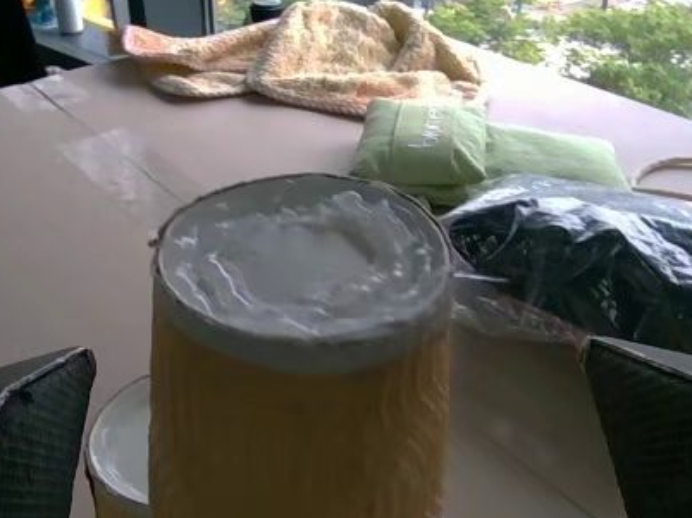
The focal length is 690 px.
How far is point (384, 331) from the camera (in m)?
0.093
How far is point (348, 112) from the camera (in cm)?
53.3
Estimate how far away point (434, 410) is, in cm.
10.6
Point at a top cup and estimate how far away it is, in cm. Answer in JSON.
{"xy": [302, 413], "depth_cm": 9.4}
